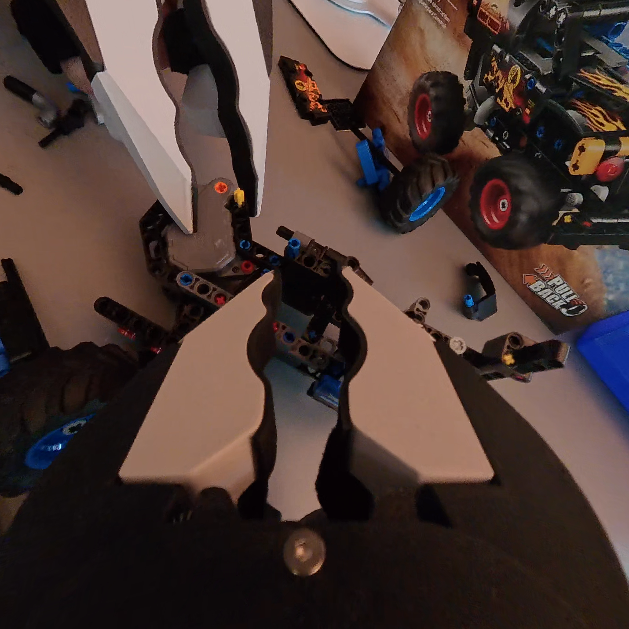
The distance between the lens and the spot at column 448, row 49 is 23.6 centimeters.
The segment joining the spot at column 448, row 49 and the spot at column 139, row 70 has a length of 21.0 centimeters.
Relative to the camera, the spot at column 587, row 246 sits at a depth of 24.1 centimeters.
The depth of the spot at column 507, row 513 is 5.9 centimeters.
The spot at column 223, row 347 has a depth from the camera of 9.1 centimeters.
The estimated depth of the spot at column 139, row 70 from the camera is 12.7 centimeters.
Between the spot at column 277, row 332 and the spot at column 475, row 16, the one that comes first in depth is the spot at column 277, row 332.
